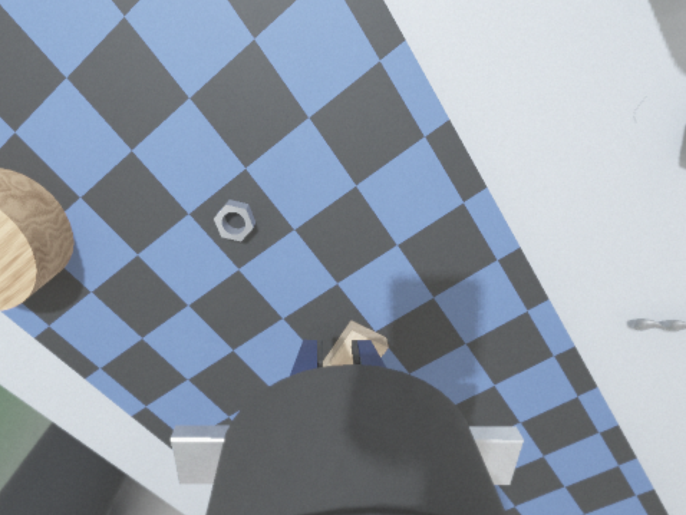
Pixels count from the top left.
[request] What is the distance between the camera and the nut at column 227, row 228, in cm? Return JSON.
[reply] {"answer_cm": 21.3}
[request] camera image wise should i go up or down to be aiming at the nut at column 227, row 228
Return JSON.
[reply] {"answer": "up"}
[request] what's the forward distance to the surface at column 405, row 46 from the fingertips along the approach axis
Use cm. Return JSON.
[reply] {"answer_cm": 5.9}
[request] How far should the hand move laterally to line up with the nut at column 227, row 228, in cm? Return JSON. Use signs: + is left.
[reply] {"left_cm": 5.0}
[request] gap between jaw tips and the surface at column 647, row 15, in cm? Return JSON.
[reply] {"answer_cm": 17.6}
[request] In the wrist view, how should the gripper be shifted to sit in line with the surface at column 412, row 192, in cm? Return JSON. Count left and up as positive.
[reply] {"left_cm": -3.7, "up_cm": 4.4}
[request] From the wrist cam's point of view, where is the surface at column 405, row 46 relative to the gripper's aim, horizontally and vertically, in cm? Return JSON. Count left and up as positive.
[reply] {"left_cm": -2.8, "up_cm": 10.3}
[request] Still short of the surface at column 412, row 192 after the jaws advance 14 centimetres straight ahead? Return JSON.
[reply] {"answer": false}
